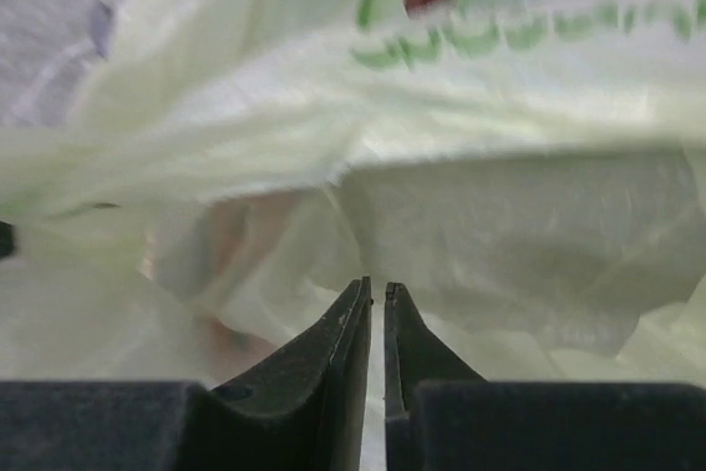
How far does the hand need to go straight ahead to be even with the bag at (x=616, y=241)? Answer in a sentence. In the pointing direction, the distance still to close between the jaws and the bag at (x=616, y=241) is 50 millimeters.
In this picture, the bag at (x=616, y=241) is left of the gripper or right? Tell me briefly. The bag at (x=616, y=241) is positioned to the gripper's right.
